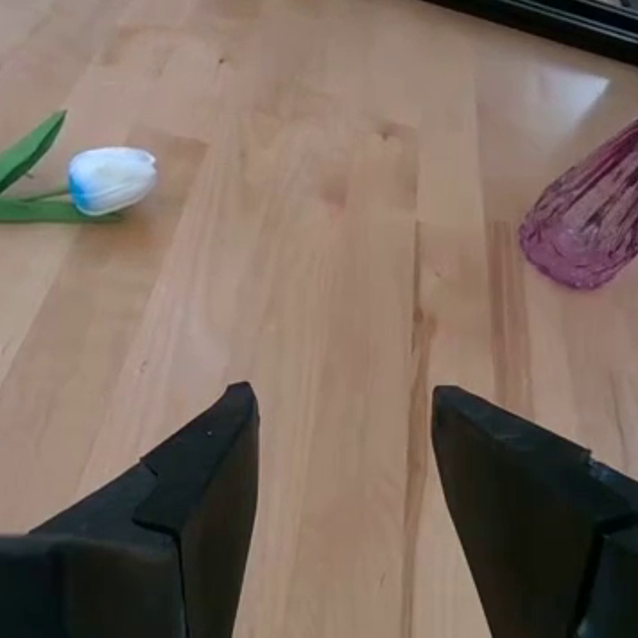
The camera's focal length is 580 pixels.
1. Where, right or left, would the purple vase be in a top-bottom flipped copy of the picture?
Right
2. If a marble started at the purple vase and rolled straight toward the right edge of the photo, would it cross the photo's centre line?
No
